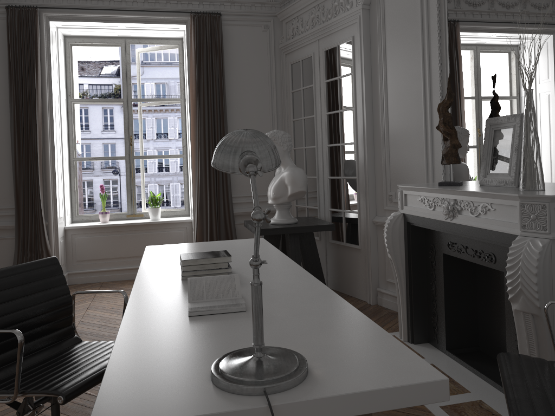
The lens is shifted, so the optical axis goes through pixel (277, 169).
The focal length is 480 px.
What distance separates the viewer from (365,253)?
4.48m

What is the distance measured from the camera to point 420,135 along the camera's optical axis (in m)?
3.91

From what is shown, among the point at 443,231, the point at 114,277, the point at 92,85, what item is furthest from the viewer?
the point at 92,85

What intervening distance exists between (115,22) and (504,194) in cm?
462

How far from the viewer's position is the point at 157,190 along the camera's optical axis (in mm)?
8987

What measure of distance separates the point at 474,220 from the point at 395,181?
155cm

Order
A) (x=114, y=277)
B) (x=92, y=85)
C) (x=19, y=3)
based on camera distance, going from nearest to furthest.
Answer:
(x=19, y=3)
(x=114, y=277)
(x=92, y=85)

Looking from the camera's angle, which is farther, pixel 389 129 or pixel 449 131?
pixel 389 129

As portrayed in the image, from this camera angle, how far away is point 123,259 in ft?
19.0

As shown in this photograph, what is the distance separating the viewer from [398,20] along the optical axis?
408 centimetres

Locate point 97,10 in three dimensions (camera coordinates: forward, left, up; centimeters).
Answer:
(538, 202, 178)

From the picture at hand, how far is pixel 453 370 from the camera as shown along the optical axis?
9.80 feet

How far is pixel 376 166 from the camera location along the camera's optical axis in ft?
14.5

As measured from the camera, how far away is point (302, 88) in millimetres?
5377

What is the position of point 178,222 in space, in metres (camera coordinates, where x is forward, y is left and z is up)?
(5.94, 1.23, -0.67)

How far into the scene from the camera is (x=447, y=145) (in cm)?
321

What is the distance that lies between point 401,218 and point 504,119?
0.99 meters

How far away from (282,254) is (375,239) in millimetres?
1613

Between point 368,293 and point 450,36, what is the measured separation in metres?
2.36

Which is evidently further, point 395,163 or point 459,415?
point 395,163

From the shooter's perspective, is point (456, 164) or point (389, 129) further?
point (389, 129)

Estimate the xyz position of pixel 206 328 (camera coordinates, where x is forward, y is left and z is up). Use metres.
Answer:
(1.71, 0.25, -0.57)

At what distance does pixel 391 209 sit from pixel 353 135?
0.82m
